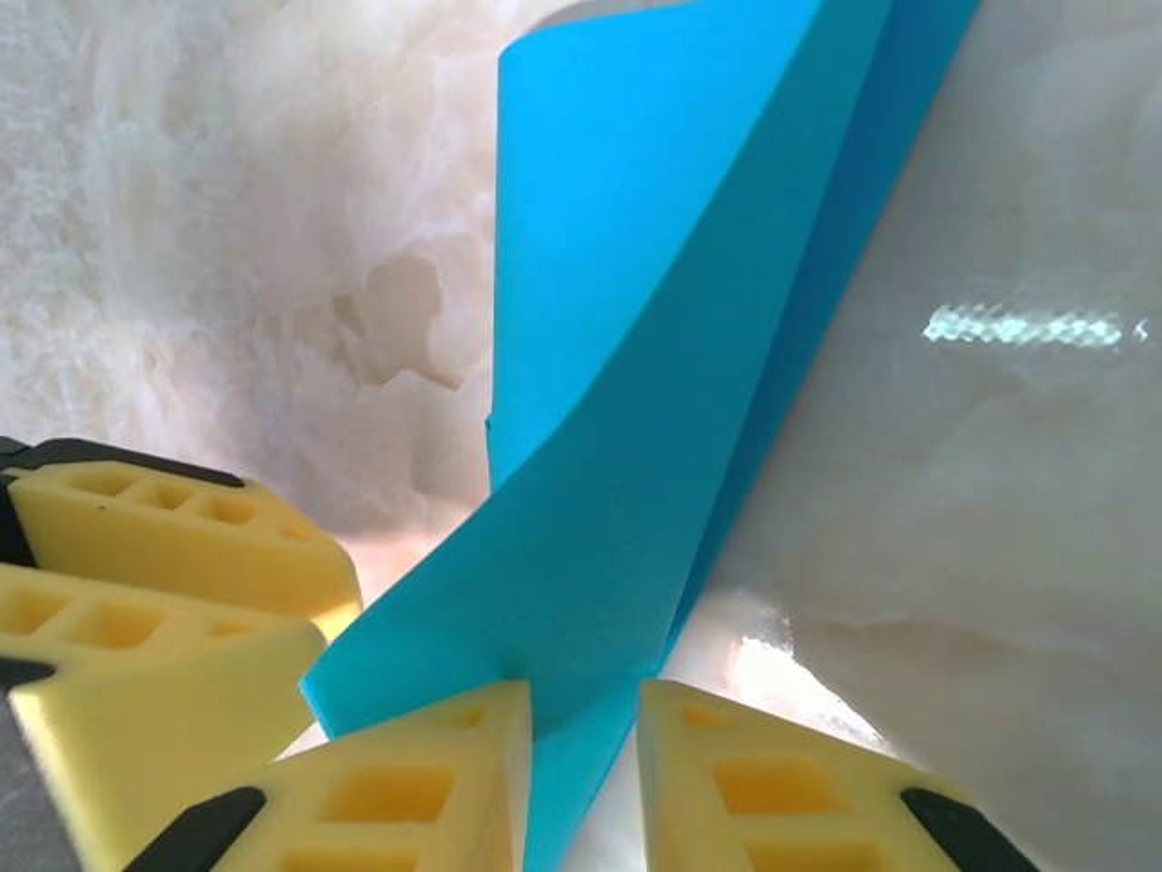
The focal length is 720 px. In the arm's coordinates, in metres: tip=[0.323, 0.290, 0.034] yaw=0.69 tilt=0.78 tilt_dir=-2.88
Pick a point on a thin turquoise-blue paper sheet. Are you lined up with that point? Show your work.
Thin turquoise-blue paper sheet: pixel (703, 153)
Where the gripper would land if it went straight down: (659, 669)
Offset right in the picture: about 0.006 m
Offset up in the picture: about 0.072 m
Picture right, in the arm's axes = (cos(yaw), sin(yaw)) = (cos(0.69), sin(0.69)) = (0.771, 0.637)
Picture up, in the arm's axes = (-sin(yaw), cos(yaw)) = (-0.637, 0.771)
Move = offset right * picture right + offset up * picture up = 0.006 * (0.771, 0.637) + 0.072 * (-0.637, 0.771) = (-0.041, 0.059) m
New position = tip + move = (0.323, 0.290) + (-0.041, 0.059) = (0.282, 0.349) m
Length of the move = sqrt((-0.041)^2 + 0.059^2) = 0.072 m
Lined up (within 0.02 m)? 0.072 >= 0.02, so no
